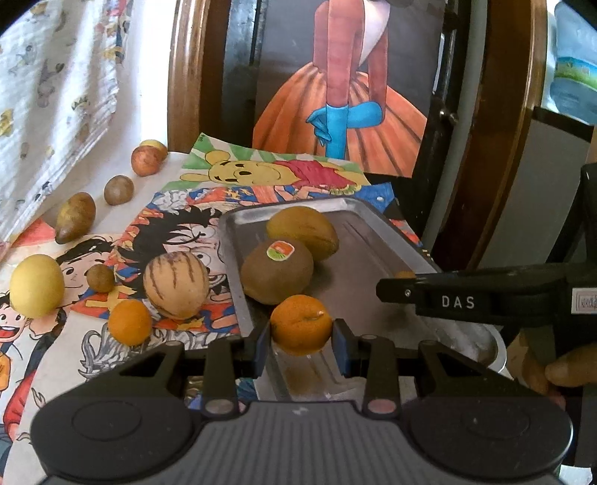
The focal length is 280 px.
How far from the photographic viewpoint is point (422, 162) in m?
0.93

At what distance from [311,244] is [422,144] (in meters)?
0.86

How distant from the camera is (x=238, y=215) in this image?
335 millimetres

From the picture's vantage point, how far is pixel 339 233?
32.7 cm

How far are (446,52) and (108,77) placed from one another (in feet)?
3.31

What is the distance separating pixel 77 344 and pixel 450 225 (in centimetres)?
107.2

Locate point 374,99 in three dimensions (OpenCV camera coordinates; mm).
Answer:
(232, -506, 755)

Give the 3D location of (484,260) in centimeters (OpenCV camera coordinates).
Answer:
(56.6, 0.8, 72.0)

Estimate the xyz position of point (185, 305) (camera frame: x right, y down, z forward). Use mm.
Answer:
(-81, 33, 180)

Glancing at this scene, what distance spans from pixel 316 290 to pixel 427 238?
990 millimetres

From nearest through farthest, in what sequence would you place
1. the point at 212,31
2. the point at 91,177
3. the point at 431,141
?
the point at 91,177, the point at 212,31, the point at 431,141

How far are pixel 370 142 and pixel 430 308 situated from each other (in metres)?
0.84

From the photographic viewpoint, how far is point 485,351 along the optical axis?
186 millimetres

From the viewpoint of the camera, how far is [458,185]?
2.813 feet

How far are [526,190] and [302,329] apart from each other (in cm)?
74.2

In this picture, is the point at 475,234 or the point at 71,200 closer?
the point at 71,200

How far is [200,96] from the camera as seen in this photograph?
0.50 m

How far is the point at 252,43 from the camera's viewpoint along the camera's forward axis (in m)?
0.59

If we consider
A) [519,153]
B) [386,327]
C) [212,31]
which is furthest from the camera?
[519,153]

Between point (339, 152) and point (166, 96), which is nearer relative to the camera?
point (166, 96)

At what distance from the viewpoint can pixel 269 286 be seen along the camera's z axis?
204mm

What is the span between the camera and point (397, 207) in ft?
1.28
